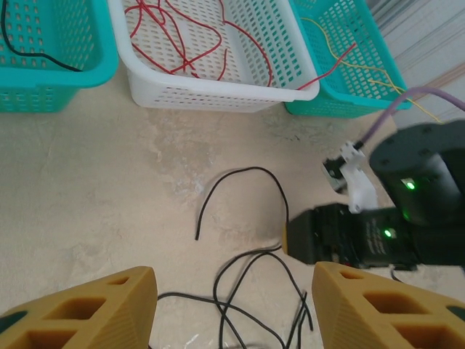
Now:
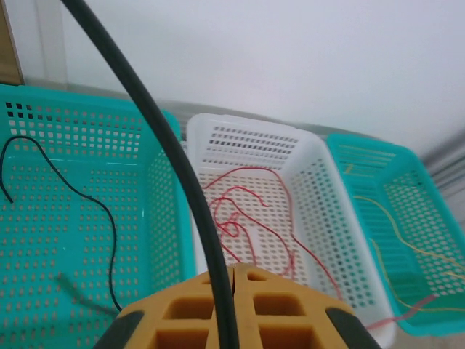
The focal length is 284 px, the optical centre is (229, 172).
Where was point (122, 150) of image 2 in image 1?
out of view
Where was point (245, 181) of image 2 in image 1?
out of view
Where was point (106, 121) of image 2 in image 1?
out of view
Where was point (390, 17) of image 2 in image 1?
out of view
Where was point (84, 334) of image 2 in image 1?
out of view
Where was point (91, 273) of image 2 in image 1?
out of view
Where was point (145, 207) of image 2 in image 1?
out of view
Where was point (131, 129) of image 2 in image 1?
out of view
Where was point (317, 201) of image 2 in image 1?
out of view
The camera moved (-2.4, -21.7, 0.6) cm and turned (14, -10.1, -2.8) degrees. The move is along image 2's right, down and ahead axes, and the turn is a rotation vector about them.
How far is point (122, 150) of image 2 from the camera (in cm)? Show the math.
Match in image 1: out of view, so can't triangulate
Estimated depth ≈ 44.2 cm
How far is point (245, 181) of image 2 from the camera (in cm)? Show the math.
Match in image 1: out of view, so can't triangulate
Estimated depth ≈ 53.3 cm
